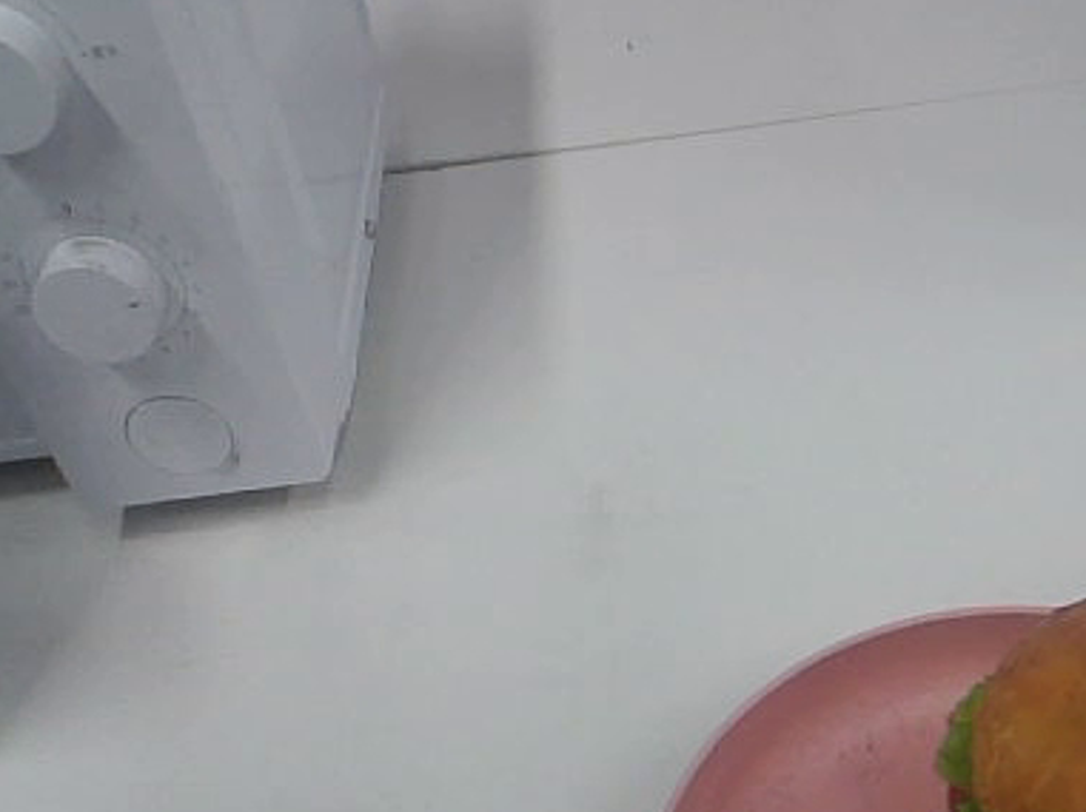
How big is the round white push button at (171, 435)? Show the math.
Actual size ≈ 3.6 cm
Opposite edges: (126, 435), (232, 435)
Apparent size = 232 - 126 = 106 px
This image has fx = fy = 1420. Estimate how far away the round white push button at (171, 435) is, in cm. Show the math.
Depth = focal length × actual size / apparent size = 1420 × 3.6 / 106 = 48.2 cm
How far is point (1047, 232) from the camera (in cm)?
62.6
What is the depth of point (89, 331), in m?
0.454
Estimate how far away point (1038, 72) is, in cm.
71.9
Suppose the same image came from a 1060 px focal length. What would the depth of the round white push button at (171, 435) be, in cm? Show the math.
Depth = focal length × actual size / apparent size = 1060 × 3.6 / 106 = 36.0 cm
